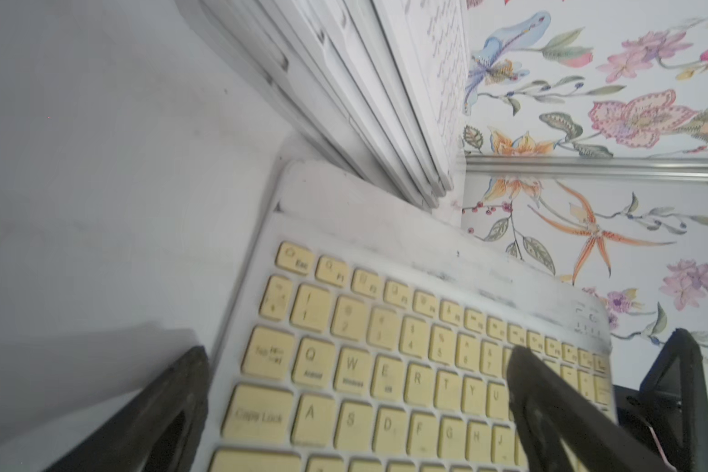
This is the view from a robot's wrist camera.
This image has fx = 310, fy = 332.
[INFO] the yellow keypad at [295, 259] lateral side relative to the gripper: Left.
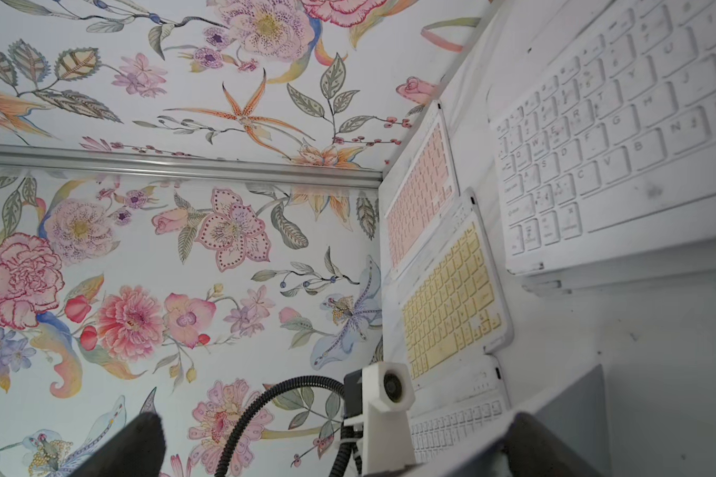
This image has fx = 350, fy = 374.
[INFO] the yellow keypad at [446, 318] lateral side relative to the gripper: Right.
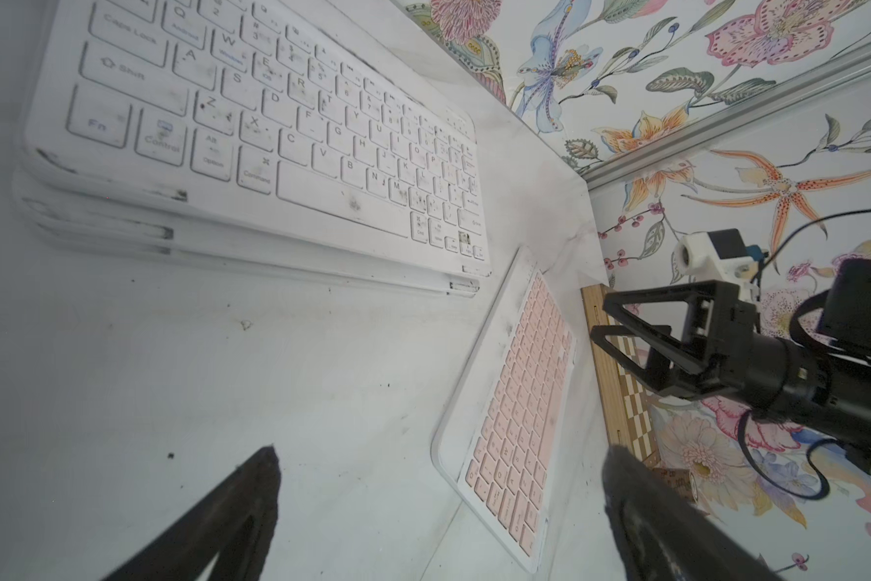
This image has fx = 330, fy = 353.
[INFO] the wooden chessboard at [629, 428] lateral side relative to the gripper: Right.
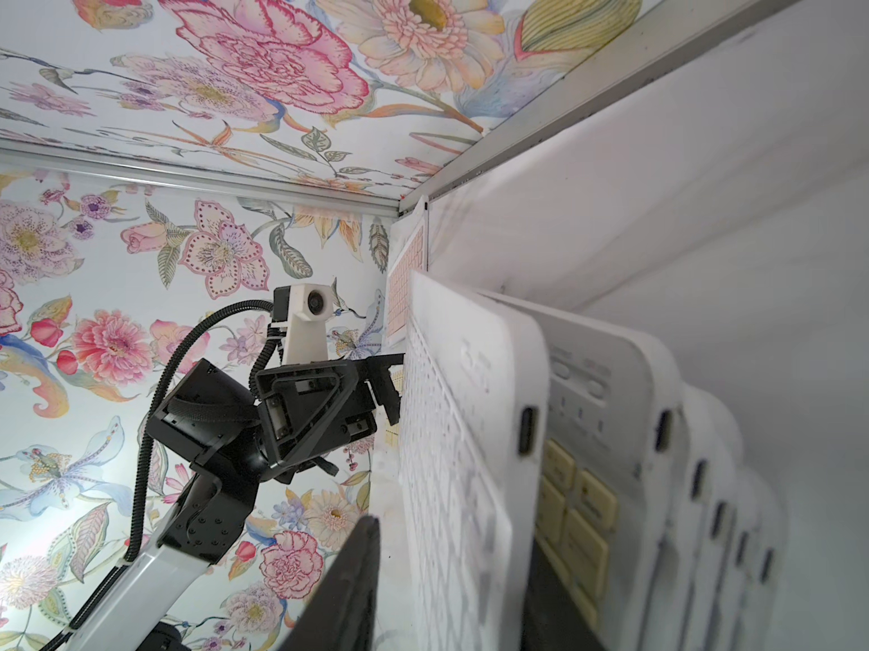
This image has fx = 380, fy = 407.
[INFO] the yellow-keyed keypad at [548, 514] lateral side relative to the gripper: Right.
